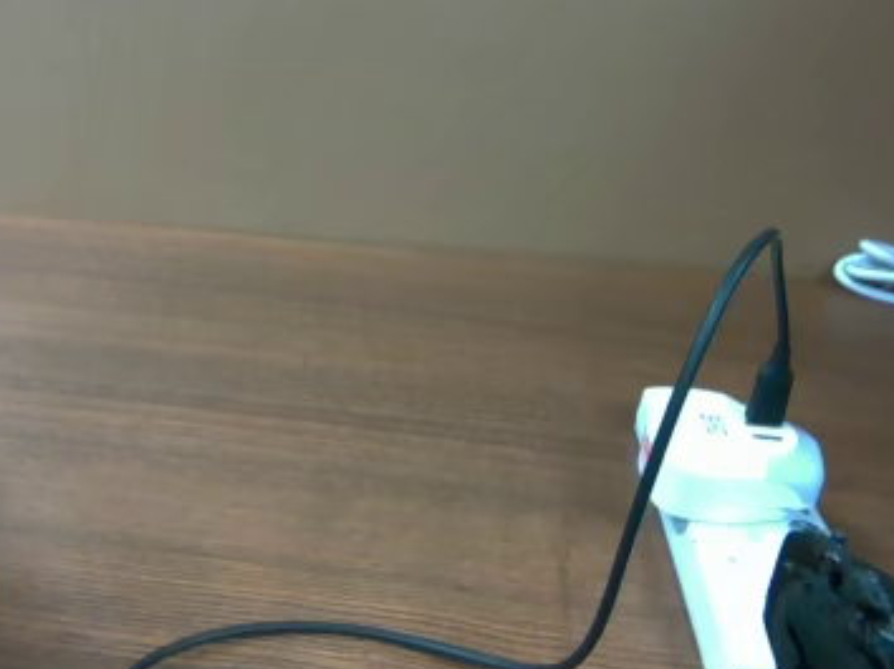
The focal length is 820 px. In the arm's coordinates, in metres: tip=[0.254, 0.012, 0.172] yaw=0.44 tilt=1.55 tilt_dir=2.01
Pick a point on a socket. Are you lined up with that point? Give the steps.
Socket: pixel (726, 478)
Where the gripper would land, going straight down: below the picture
Error right in the picture ≈ 0.146 m
Error up in the picture ≈ 0.190 m
Picture right, in the arm's axes = (cos(yaw), sin(yaw)) = (cos(0.44), sin(0.44)) = (0.905, 0.426)
Picture up, in the arm's axes = (-sin(yaw), cos(yaw)) = (-0.426, 0.905)
Move = error right * picture right + error up * picture up = 0.146 * (0.905, 0.426) + 0.190 * (-0.426, 0.905) = (0.051, 0.234) m
Target = tip + move = (0.254, 0.012) + (0.051, 0.234) = (0.305, 0.246) m
Distance to move = sqrt(0.051^2 + 0.234^2) = 0.239 m
Lined up (within 0.02 m)? 0.239 >= 0.02, so no
